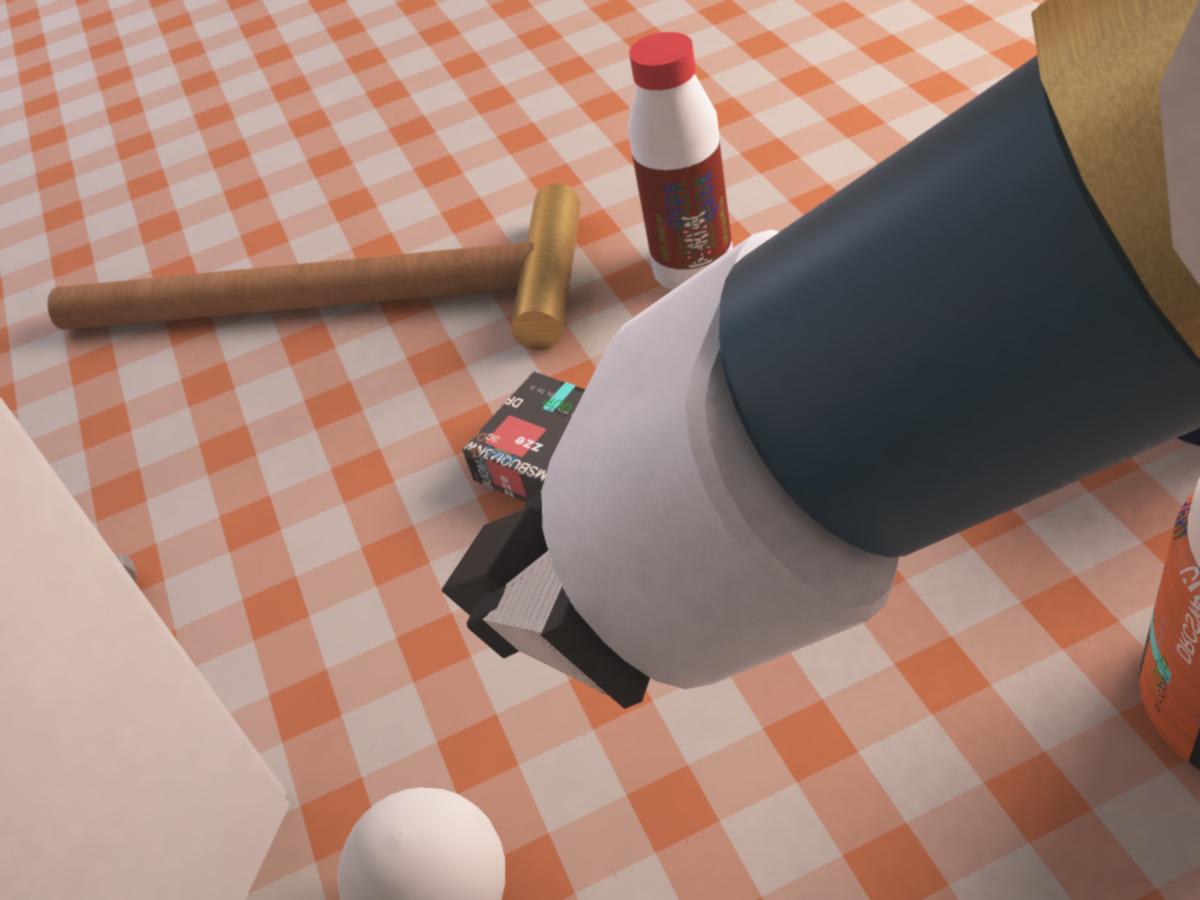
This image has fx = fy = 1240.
Which lies at a shorter distance from the camera: the hammer located at 359,282 or the point at 152,582? the point at 152,582
Does the bottle located at 676,160 appear closer to the camera than the point at 835,4 in this picture? Return a boolean. true
Can you see whether the point at 1029,1 or the point at 627,701 is farther from the camera? the point at 1029,1
From the camera's point of view, which is nearer: the point at 102,347 or the point at 164,886? the point at 164,886
Judging from the image, how far is the hammer located at 359,282 from the point at 152,582? roughly 19.9 cm
Need depth of the point at 305,265 from the camera. roughly 69.1 cm
I'd like to know the distance between the point at 835,4 and the bottle located at 676,160. roughly 31.2 cm
